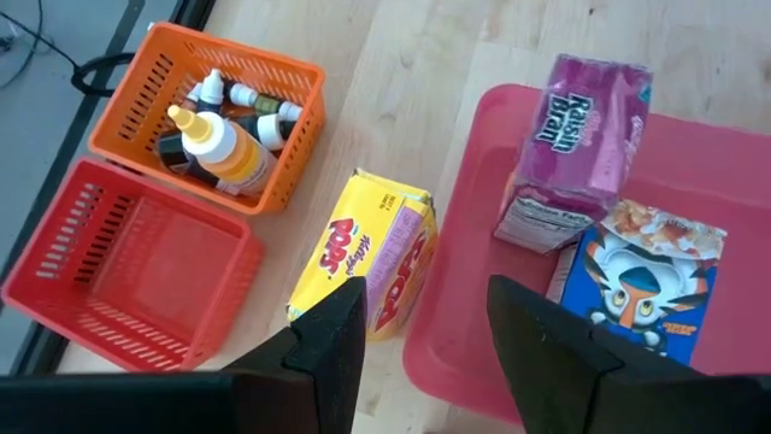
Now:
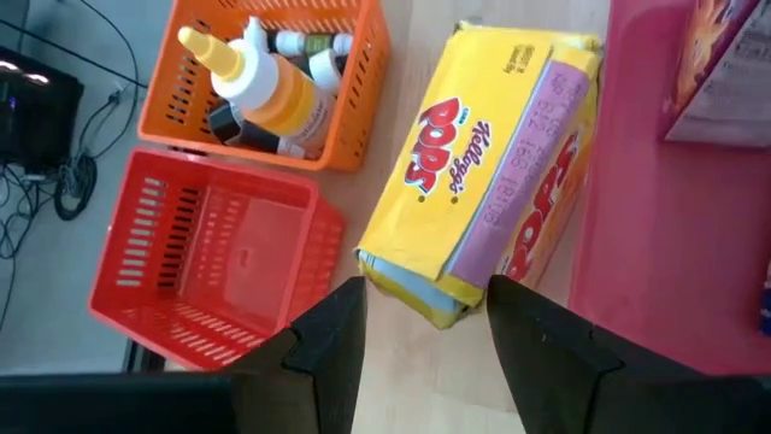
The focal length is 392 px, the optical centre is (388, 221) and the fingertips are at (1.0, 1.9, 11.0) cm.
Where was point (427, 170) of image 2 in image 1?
[333, 260]
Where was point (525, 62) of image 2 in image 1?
[390, 204]
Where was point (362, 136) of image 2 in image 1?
[289, 188]
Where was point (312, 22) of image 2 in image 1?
[265, 85]
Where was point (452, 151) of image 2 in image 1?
[348, 250]
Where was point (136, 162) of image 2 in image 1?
[81, 169]
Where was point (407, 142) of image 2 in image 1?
[322, 239]
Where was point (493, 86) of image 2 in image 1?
[372, 215]
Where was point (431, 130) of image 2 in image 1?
[337, 236]
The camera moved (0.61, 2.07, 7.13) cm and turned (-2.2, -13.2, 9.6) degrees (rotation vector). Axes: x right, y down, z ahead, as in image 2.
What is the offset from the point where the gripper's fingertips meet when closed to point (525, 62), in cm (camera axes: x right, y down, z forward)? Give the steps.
Match in image 1: (390, 204)
Lens distortion: small
Without the rotation = (390, 204) rotated by (2.2, 13.2, -9.6) degrees = (477, 180)
Shift in y = 180 - 62 = 118 px
Pixels from centre = 180 - 221 = -41 px
Depth = (focal length × move down - pixels from centre × move ahead) / shift = (392 × 2.07 - (-41) × 7.13) / 118 = (811.44 - (-292.33)) / 118 = 1103.77 / 118 = 9.4 cm
Right of the camera = (x - centre x) × depth / focal length = (525 - 388) × 9.4 / 392 = 3.3 cm
Down from the camera = (y - centre y) × depth / focal length = (62 - 221) × 9.4 / 392 = -3.8 cm
From the fingertips = (right, down, depth) - fingertips = (3.3, -3.8, 9.4) - (1.0, 1.9, 11.0) = (2.3, -5.7, -1.6) cm
Would closing now pinch that exact spot? no
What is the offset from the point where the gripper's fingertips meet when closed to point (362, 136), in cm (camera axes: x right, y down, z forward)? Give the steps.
Match in image 1: (289, 188)
Lens distortion: small
Without the rotation = (289, 188) rotated by (2.2, 13.2, -9.6) degrees = (376, 183)
Shift in y = 183 - 136 = 47 px
Pixels from centre = 183 - 221 = -38 px
Depth = (focal length × move down - pixels from centre × move ahead) / shift = (392 × 2.07 - (-38) × 7.13) / 47 = (811.44 - (-270.94)) / 47 = 1082.38 / 47 = 23.0 cm
Right of the camera = (x - centre x) × depth / focal length = (362 - 388) × 23.0 / 392 = -1.5 cm
Down from the camera = (y - centre y) × depth / focal length = (136 - 221) × 23.0 / 392 = -5.0 cm
From the fingertips = (right, down, depth) - fingertips = (-1.5, -5.0, 23.0) - (1.0, 1.9, 11.0) = (-2.5, -6.9, 12.0) cm
Would closing now pinch that exact spot? no
